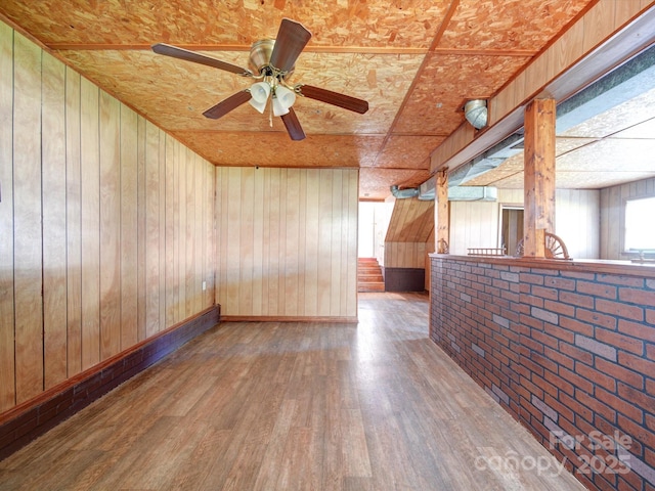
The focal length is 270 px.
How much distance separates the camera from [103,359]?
2.14 metres

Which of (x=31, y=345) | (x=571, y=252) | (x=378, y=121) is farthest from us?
(x=571, y=252)

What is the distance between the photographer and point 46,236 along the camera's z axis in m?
1.71

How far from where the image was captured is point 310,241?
13.7 ft

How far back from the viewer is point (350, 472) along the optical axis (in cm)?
138

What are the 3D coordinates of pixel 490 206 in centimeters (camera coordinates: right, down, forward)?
(350, -84, 582)

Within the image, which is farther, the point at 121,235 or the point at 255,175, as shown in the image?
the point at 255,175

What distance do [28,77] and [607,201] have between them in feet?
26.5

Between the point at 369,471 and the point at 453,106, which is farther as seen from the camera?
the point at 453,106

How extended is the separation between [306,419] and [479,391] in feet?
4.58

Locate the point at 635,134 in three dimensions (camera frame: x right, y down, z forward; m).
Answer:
(3.21, -1.16, 2.83)

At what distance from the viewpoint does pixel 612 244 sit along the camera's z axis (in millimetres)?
5188

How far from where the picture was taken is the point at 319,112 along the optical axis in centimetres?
241

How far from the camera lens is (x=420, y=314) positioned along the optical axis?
465 centimetres

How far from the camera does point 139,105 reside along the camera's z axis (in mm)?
2371

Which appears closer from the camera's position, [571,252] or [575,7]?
[575,7]

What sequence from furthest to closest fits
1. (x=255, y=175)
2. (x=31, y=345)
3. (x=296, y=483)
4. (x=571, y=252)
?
1. (x=571, y=252)
2. (x=255, y=175)
3. (x=31, y=345)
4. (x=296, y=483)

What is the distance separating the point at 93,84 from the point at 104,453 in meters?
2.46

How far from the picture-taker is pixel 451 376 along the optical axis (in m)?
2.40

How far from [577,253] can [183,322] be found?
719 cm

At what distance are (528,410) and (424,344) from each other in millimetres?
1516

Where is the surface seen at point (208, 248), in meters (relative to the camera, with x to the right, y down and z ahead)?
(-1.73, 0.04, 3.95)

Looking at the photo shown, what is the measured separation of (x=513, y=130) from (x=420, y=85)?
0.95m
